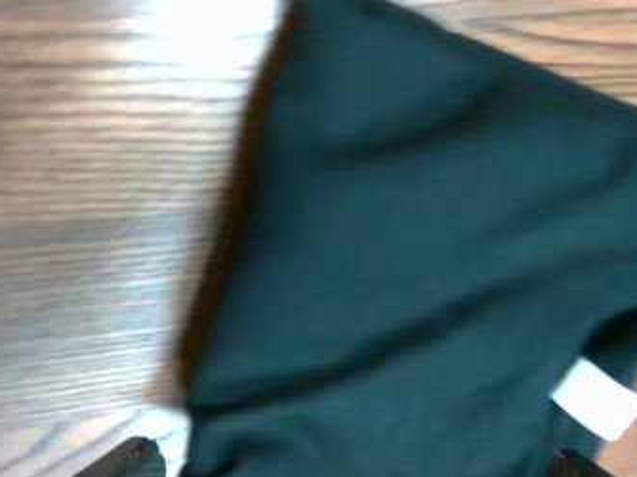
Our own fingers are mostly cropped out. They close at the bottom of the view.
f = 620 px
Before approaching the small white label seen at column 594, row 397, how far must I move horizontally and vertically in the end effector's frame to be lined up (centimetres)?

Right: 11.0 centimetres; down: 11.4 centimetres

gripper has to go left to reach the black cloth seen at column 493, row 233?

No

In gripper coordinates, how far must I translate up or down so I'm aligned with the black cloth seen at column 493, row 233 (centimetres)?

Down: 2.8 centimetres

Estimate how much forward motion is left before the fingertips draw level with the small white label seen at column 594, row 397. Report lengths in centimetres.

Approximately 15.8 centimetres

